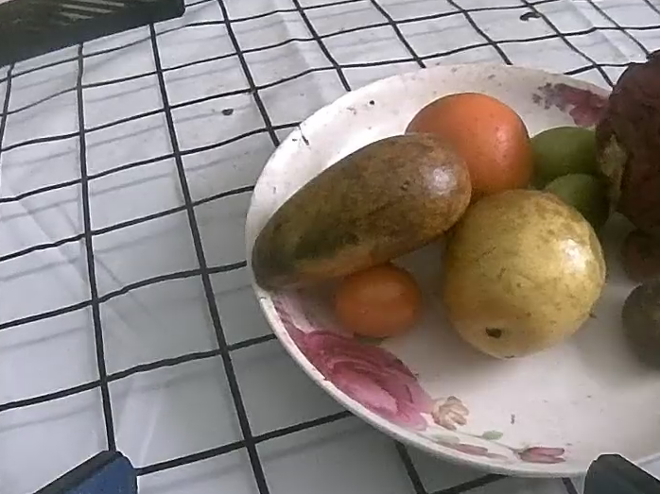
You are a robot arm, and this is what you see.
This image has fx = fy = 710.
To make the centring error on the white floral plate located at 566,417 worse, should the camera be rotated right or left?
A. right B. left
B.
For a viewer looking at a mirror reflection of this photo, which item sits on the right-hand side, the yellow pear-like fruit located at 524,272 or the small tangerine located at 377,300?
A. the small tangerine B. the yellow pear-like fruit
A.
Suppose the wrist-camera picture is spun 180 degrees. Of the small tangerine located at 377,300 or the brown-green mango, which ends up closer to the image's top?
A. the brown-green mango B. the small tangerine
B.
To shrink the gap between the yellow pear-like fruit located at 524,272 and the small tangerine located at 377,300, which way in the picture should the yellow pear-like fruit located at 524,272 be slid, left or right?
A. right B. left
B.
Which half of the photo, left or right, would you crop off to keep the part of the white floral plate located at 566,417?
A. left B. right
A.
